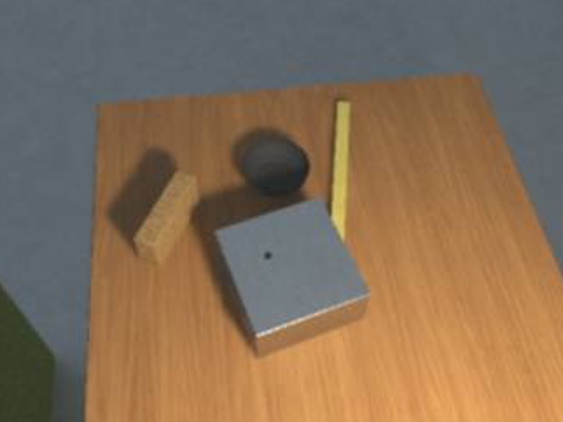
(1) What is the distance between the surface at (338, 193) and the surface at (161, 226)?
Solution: 8.5 inches
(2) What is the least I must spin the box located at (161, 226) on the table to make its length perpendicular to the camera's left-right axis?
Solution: 20°
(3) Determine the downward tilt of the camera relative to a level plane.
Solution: 57°
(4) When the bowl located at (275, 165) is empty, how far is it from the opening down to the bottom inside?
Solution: 0.9 inches
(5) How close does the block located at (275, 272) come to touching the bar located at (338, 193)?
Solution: 0.3 inches
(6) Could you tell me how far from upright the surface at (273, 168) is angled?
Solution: 88°
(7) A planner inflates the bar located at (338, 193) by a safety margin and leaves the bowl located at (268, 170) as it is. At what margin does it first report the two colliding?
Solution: 1.2 inches
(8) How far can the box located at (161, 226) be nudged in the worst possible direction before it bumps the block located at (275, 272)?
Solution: 2.1 inches
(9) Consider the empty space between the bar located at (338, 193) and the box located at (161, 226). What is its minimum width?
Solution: 6.3 inches
